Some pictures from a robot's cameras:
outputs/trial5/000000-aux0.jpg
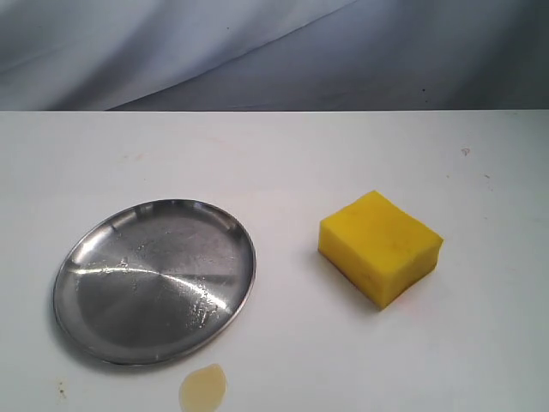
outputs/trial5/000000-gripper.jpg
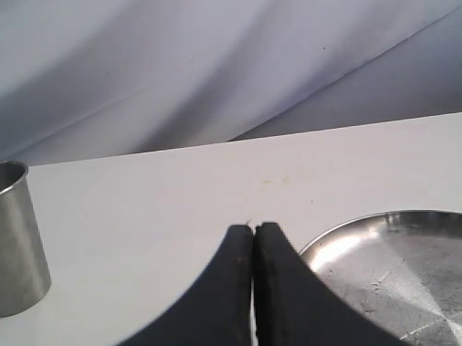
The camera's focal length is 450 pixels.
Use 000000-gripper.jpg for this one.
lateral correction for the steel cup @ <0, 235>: left
